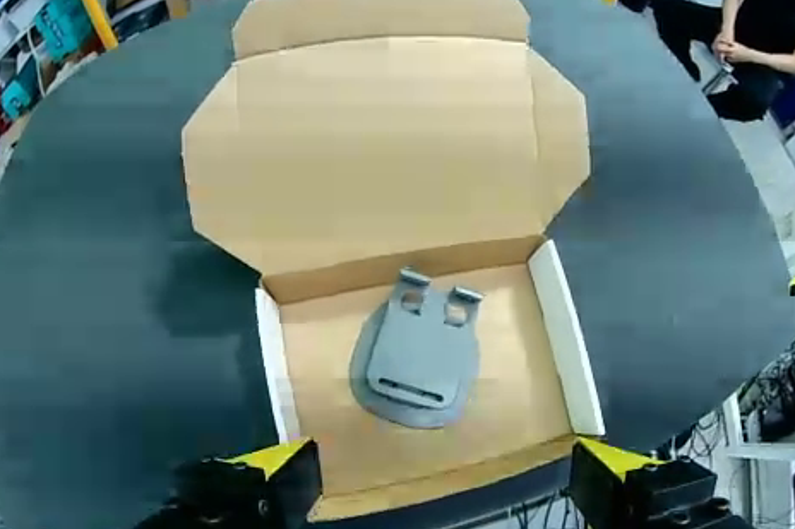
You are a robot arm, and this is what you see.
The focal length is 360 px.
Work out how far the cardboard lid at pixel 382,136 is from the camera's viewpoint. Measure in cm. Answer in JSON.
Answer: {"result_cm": 19.3}
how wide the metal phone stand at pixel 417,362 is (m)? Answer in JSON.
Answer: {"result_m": 0.083}
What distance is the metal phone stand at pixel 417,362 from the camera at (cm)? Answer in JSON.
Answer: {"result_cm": 22.2}
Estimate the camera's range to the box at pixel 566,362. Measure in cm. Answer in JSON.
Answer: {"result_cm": 24.2}
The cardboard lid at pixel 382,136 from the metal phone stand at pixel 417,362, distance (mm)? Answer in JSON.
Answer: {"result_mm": 139}
